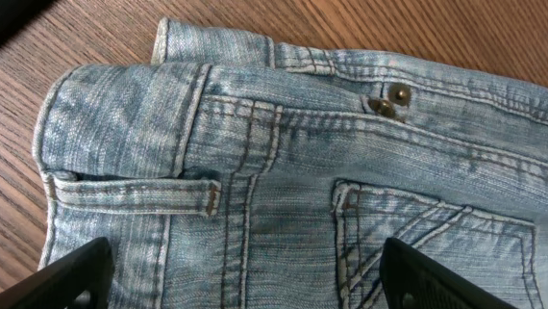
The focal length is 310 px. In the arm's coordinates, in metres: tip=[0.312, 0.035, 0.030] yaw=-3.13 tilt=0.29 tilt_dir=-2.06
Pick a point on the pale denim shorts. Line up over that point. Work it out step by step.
Pale denim shorts: at (252, 155)
Going straight down, the gripper lands at: (239, 222)
Error right in the image ≈ 0.003 m
Error up in the image ≈ 0.027 m
Image right, in the arm's axes = (cos(yaw), sin(yaw)) = (cos(-3.13), sin(-3.13)) = (-1.000, -0.012)
Image up, in the arm's axes = (-sin(yaw), cos(yaw)) = (0.012, -1.000)
Move = error right × image right + error up × image up = 0.003 × (-1.000, -0.012) + 0.027 × (0.012, -1.000) = (-0.003, -0.027) m
Goal = tip + move = (0.312, 0.035) + (-0.003, -0.027) = (0.309, 0.008) m
Distance to move = √((-0.003)² + (-0.027)²) = 0.027 m
Lined up before moving (within 0.02 m)? 0.027 ≥ 0.02, so no
